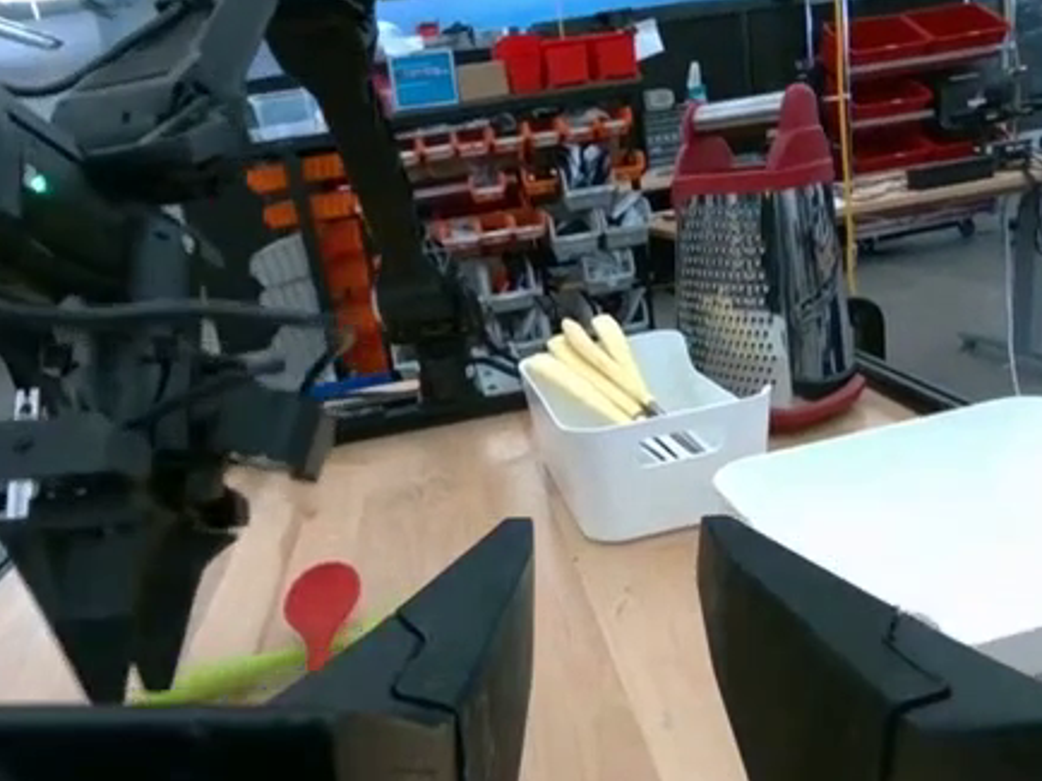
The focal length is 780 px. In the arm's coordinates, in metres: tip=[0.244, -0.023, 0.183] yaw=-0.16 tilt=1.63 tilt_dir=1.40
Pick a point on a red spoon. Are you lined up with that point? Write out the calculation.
Red spoon: pixel (325, 589)
Where the gripper would land if it went straight down: below the picture
Gap right in the picture ≈ -0.159 m
Gap up in the picture ≈ 0.302 m
Picture right, in the arm's axes = (cos(yaw), sin(yaw)) = (cos(-0.16), sin(-0.16)) = (0.987, -0.159)
Picture up, in the arm's axes = (-sin(yaw), cos(yaw)) = (0.159, 0.987)
Move = gap right × picture right + gap up × picture up = -0.159 × (0.987, -0.159) + 0.302 × (0.159, 0.987) = (-0.109, 0.323) m
Target = tip + move = (0.244, -0.023) + (-0.109, 0.323) = (0.135, 0.300) m
Length of the move = √((-0.109)² + 0.323²) = 0.341 m
Lined up (within 0.02 m)? 0.341 ≥ 0.02, so no
